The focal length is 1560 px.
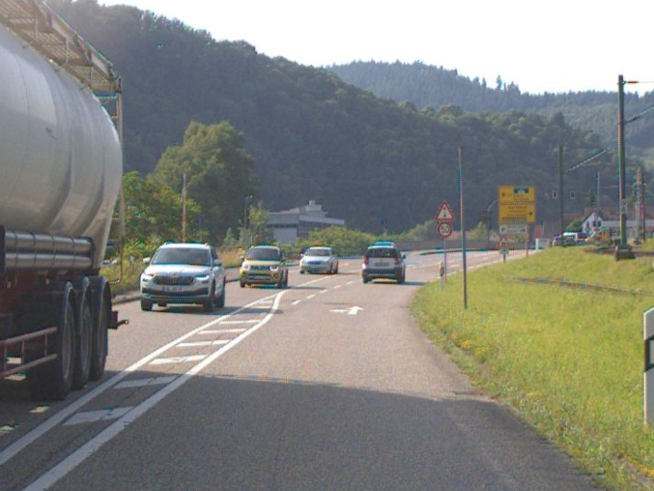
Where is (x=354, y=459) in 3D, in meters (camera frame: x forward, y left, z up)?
(11.61, -0.20, -1.52)

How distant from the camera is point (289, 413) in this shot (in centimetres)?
1479

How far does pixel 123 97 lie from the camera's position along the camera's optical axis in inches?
871

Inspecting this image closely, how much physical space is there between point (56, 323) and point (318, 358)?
7.26 meters

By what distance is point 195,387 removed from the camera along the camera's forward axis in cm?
1753

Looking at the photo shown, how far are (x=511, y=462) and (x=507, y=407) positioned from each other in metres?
4.15

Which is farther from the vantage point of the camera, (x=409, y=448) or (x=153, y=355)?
(x=153, y=355)

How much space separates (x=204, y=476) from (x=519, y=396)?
634 centimetres

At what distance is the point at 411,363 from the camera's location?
2126 cm

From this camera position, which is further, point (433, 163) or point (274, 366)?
point (433, 163)

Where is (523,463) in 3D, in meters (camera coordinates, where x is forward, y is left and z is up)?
(11.50, -1.44, -1.53)

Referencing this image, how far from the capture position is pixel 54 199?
1621 centimetres

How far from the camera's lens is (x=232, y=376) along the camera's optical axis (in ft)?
61.9

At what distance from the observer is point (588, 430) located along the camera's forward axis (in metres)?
12.4

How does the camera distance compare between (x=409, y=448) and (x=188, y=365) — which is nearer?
(x=409, y=448)

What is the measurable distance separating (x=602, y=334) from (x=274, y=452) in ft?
37.2

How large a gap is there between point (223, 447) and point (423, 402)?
169 inches

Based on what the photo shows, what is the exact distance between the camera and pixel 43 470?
35.0 ft

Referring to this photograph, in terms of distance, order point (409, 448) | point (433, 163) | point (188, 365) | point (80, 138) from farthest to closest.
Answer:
point (433, 163) → point (188, 365) → point (80, 138) → point (409, 448)

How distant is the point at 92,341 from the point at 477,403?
4.96m

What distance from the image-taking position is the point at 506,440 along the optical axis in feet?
42.1

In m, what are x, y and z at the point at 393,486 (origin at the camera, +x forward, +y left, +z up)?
(10.27, -0.44, -1.51)

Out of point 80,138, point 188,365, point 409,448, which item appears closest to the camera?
point 409,448
